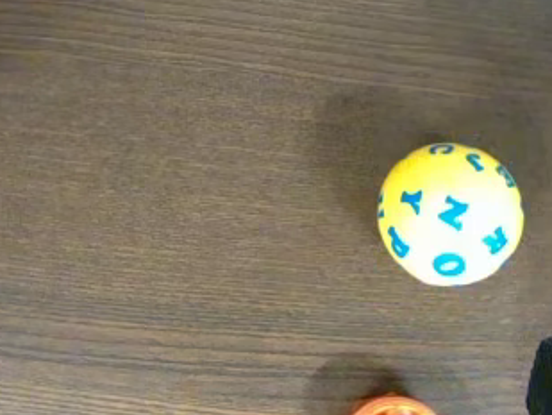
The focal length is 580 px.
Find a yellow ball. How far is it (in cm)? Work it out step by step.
Location: (451, 217)
Opposite edges: (377, 214), (522, 214)
Size in pixels = 522 - 377 = 145 px
Physical size ≈ 6.2 cm
Depth = focal length · physical size / size in pixels = 580 · 6.2 / 145 = 24.8 cm
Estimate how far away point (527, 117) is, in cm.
32.2
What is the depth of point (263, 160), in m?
0.316
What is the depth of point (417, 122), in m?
0.321
